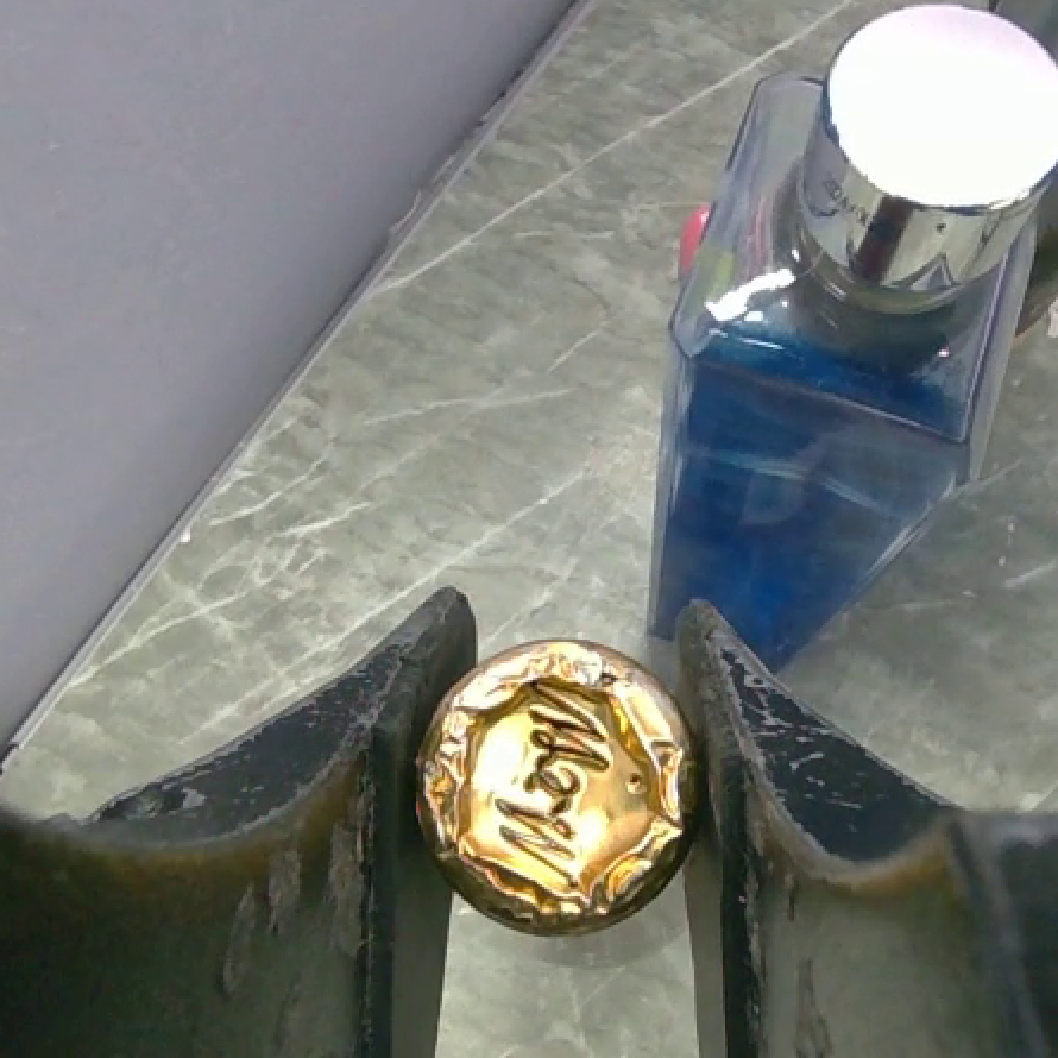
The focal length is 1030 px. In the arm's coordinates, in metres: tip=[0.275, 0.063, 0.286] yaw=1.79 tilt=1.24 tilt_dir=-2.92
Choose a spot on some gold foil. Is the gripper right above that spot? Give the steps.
Gold foil: pixel (559, 759)
Spot straight below the gripper: (598, 775)
Error right in the image ≈ 0.000 m
Error up in the image ≈ -0.025 m
Image right, in the arm's axes = (cos(yaw), sin(yaw)) = (cos(1.79), sin(1.79)) = (-0.217, 0.976)
Image up, in the arm's axes = (-sin(yaw), cos(yaw)) = (-0.976, -0.217)
Move = error right * image right + error up * image up = 0.000 * (-0.217, 0.976) + (-0.025) * (-0.976, -0.217) = (0.024, 0.005) m
Target = tip + move = (0.275, 0.063) + (0.024, 0.005) = (0.299, 0.068) m
Distance to move = sqrt(0.024^2 + 0.005^2) = 0.025 m
Lined up (within 0.02 m)? 0.025 >= 0.02, so no
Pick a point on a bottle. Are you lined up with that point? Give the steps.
Bottle: pixel (852, 274)
Spot straight below the gripper: (598, 775)
Error right in the image ≈ 0.040 m
Error up in the image ≈ 0.049 m
Image right, in the arm's axes = (cos(yaw), sin(yaw)) = (cos(1.79), sin(1.79)) = (-0.217, 0.976)
Image up, in the arm's axes = (-sin(yaw), cos(yaw)) = (-0.976, -0.217)
Move = error right * image right + error up * image up = 0.040 * (-0.217, 0.976) + 0.049 * (-0.976, -0.217) = (-0.057, 0.028) m
Target = tip + move = (0.275, 0.063) + (-0.057, 0.028) = (0.218, 0.091) m
Distance to move = sqrt((-0.057)^2 + 0.028^2) = 0.064 m
Lined up (within 0.02 m)? 0.064 >= 0.02, so no
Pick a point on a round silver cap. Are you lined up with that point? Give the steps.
Round silver cap: pixel (937, 143)
Spot straight below the gripper: (598, 775)
Error right in the image ≈ 0.046 m
Error up in the image ≈ 0.055 m
Image right, in the arm's axes = (cos(yaw), sin(yaw)) = (cos(1.79), sin(1.79)) = (-0.217, 0.976)
Image up, in the arm's axes = (-sin(yaw), cos(yaw)) = (-0.976, -0.217)
Move = error right * image right + error up * image up = 0.046 * (-0.217, 0.976) + 0.055 * (-0.976, -0.217) = (-0.064, 0.033) m
Target = tip + move = (0.275, 0.063) + (-0.064, 0.033) = (0.211, 0.096) m
Distance to move = sqrt((-0.064)^2 + 0.033^2) = 0.072 m
Lined up (within 0.02 m)? 0.072 >= 0.02, so no
